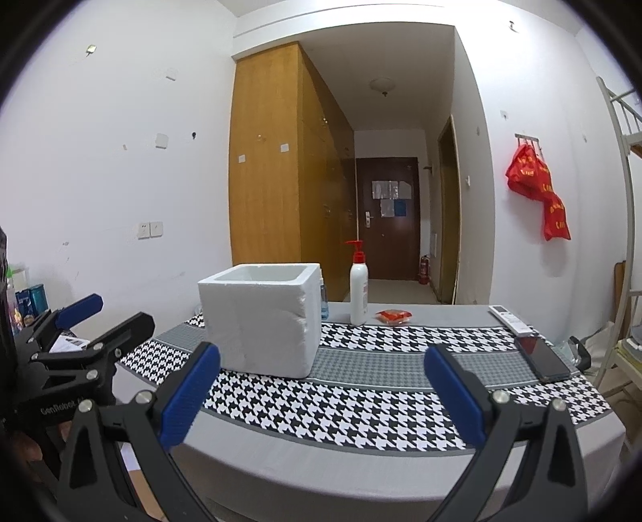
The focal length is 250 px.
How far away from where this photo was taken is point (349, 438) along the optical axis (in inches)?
9.66

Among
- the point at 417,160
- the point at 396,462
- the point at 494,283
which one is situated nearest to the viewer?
the point at 396,462

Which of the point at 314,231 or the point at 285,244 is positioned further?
the point at 314,231

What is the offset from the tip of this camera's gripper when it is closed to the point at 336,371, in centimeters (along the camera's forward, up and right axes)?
(26.5, -13.0, 2.4)

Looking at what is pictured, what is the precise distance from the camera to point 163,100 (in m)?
0.970

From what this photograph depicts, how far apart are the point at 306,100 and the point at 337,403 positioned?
6.716 feet

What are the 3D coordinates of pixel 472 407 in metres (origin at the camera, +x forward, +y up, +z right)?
(0.064, -0.047, 0.053)

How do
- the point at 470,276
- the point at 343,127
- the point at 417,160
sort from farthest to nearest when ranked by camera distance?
the point at 417,160 > the point at 343,127 > the point at 470,276

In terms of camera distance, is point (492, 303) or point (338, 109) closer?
point (492, 303)

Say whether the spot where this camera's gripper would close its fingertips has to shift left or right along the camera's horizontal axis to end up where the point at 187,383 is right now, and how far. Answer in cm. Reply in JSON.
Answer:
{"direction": "left", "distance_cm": 5.3}

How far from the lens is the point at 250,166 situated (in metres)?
1.662

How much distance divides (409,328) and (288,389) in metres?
0.328

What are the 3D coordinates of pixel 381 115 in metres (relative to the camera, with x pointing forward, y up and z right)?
(2.969, 2.303, 0.878)

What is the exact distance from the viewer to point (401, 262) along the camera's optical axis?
3939 mm

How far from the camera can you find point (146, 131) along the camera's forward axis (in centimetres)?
93.9

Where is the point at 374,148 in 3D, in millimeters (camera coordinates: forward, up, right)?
(3695, 2091, 886)

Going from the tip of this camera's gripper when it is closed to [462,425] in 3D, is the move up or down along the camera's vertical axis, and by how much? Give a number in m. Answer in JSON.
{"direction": "down", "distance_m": 0.020}

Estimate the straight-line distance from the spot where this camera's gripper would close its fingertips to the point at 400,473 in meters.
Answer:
0.199

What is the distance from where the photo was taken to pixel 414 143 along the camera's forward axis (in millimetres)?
3468

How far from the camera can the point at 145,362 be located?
38.6 centimetres

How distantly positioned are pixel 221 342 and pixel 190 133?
5.051 feet

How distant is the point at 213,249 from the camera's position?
164.5cm

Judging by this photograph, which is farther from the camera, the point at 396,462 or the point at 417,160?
the point at 417,160

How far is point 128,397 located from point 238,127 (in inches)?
76.41

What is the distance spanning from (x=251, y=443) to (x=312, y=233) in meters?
1.760

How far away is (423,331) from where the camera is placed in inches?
20.36

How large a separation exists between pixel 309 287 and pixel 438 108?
3027mm
